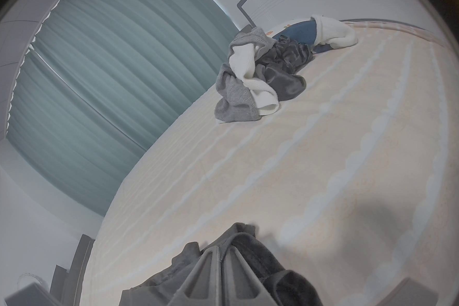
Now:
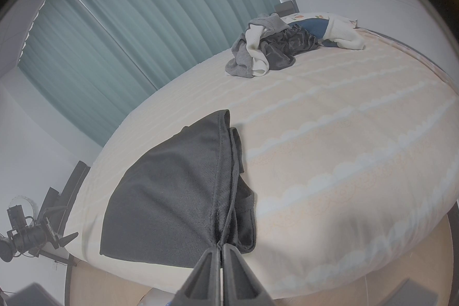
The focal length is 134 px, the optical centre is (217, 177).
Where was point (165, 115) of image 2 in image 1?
[155, 194]
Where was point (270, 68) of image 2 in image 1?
[280, 99]
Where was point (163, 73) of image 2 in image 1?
[148, 132]
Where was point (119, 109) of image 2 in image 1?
[112, 177]
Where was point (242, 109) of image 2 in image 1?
[282, 190]
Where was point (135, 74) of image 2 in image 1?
[120, 139]
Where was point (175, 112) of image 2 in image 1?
[167, 190]
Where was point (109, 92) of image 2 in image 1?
[99, 161]
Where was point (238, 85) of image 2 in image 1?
[246, 136]
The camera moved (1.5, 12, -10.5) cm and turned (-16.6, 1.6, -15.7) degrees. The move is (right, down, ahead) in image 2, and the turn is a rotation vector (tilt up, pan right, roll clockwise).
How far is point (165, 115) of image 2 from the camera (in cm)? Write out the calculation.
Same point in image 1: (155, 194)
Lens distortion: too large to triangulate
Estimated depth: about 44.3 cm
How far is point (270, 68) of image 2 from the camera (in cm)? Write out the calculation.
Same point in image 1: (280, 99)
Lens distortion: too large to triangulate
Estimated depth: about 27.8 cm
